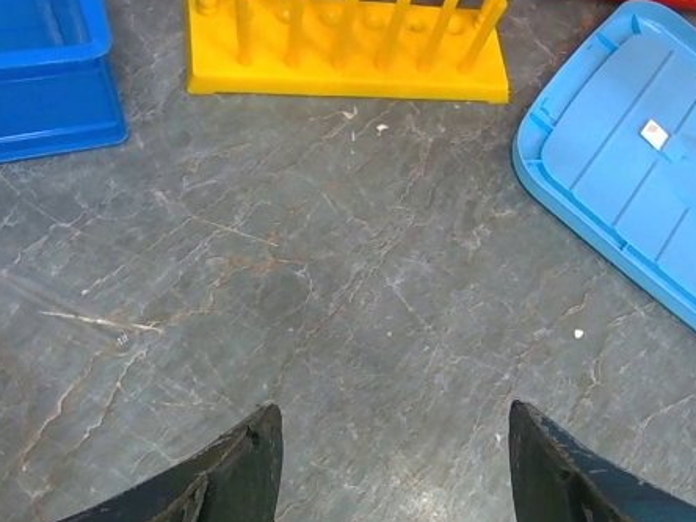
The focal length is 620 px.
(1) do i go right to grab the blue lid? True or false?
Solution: True.
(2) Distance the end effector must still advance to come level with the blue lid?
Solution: 34.9 centimeters.
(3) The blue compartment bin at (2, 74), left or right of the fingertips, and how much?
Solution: Left: 19.9 centimeters.
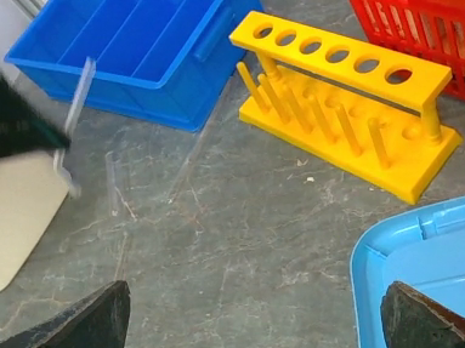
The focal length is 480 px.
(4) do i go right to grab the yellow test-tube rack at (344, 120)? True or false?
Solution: True.
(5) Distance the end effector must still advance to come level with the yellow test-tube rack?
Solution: 25.2 centimeters.
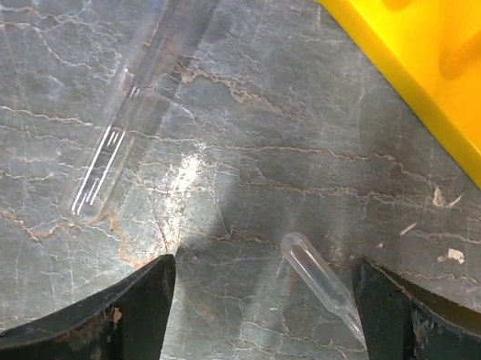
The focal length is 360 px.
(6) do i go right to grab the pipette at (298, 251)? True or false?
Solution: True.
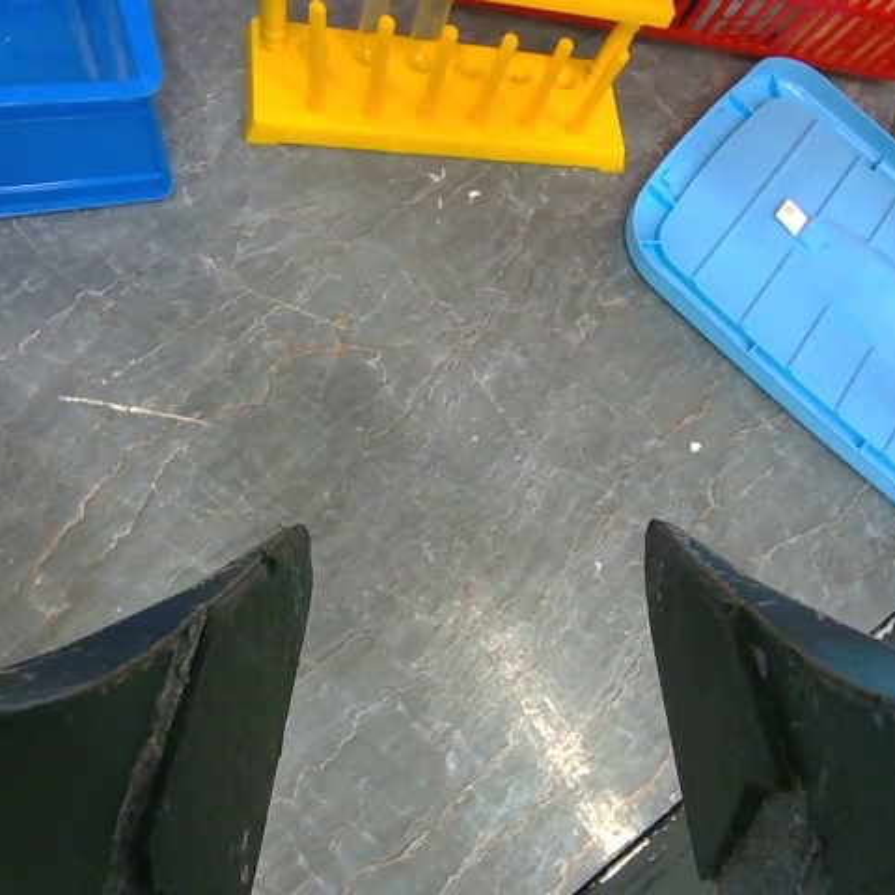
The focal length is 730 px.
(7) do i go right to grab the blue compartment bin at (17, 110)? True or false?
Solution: False.
